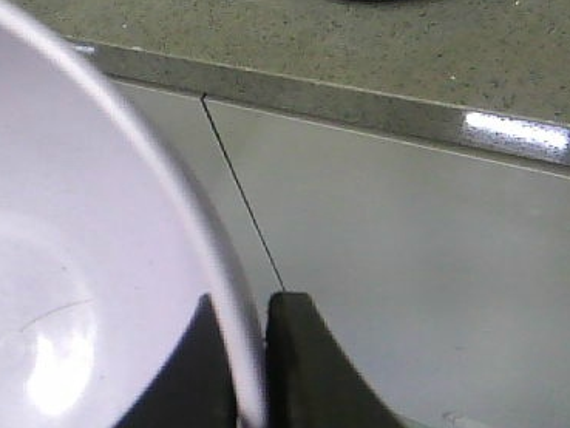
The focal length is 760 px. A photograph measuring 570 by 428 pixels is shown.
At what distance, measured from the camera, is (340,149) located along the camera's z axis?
63.0cm

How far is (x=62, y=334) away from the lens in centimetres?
15.6

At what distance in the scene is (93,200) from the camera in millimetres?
144

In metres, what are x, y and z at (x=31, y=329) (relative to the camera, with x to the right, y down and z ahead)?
(-0.052, 0.024, 0.157)

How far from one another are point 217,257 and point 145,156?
0.062 ft

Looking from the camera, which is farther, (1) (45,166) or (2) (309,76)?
(2) (309,76)

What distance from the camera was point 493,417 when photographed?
0.976m

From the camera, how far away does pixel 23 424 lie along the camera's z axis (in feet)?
0.515

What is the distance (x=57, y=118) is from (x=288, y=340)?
0.064m

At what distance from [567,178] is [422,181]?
0.117m

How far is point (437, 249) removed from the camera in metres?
0.701

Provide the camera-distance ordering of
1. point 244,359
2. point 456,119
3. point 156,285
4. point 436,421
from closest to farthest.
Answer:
1. point 244,359
2. point 156,285
3. point 456,119
4. point 436,421

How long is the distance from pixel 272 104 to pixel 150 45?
0.117 metres

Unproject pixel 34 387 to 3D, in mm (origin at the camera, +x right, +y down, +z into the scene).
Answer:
(-51, 35, 157)

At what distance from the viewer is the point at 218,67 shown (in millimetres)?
599

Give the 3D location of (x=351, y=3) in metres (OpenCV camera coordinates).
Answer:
(0.053, -0.168, 0.600)

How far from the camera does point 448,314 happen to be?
799 mm

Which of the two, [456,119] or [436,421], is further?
[436,421]

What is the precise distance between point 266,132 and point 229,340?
56.7 centimetres

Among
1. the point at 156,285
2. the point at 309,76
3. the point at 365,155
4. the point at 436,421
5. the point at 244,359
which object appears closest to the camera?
the point at 244,359

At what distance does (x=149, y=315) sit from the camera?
145mm

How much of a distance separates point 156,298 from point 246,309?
4.3 cm

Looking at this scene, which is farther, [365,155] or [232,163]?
[232,163]
